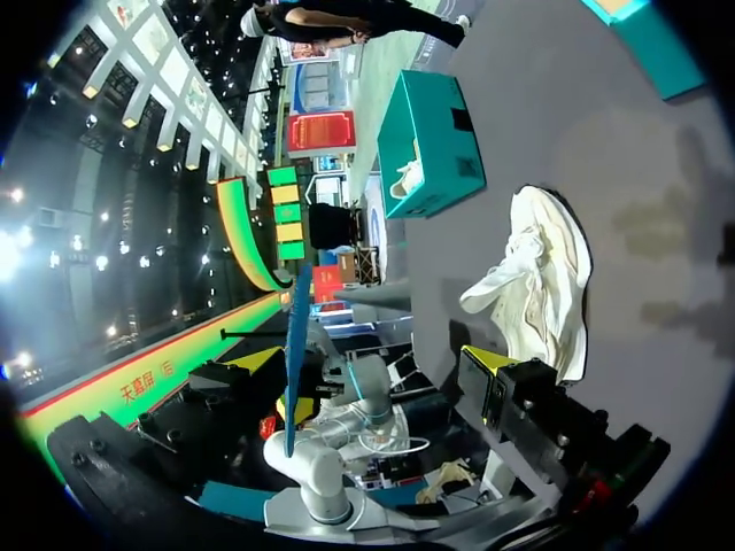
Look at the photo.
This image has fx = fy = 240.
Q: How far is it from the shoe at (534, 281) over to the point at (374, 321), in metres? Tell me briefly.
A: Estimated: 6.32 m.
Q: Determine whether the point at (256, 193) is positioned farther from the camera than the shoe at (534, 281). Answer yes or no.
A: yes
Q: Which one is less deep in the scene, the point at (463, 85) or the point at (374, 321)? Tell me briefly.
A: Closer: the point at (463, 85)
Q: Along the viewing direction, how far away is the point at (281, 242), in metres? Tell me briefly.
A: Looks like 7.25 m.
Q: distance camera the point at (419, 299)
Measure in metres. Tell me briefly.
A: Around 0.95 m.
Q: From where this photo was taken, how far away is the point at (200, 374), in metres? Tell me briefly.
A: 0.06 m, roughly.
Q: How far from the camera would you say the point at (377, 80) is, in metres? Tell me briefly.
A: Roughly 3.67 m from the viewpoint.
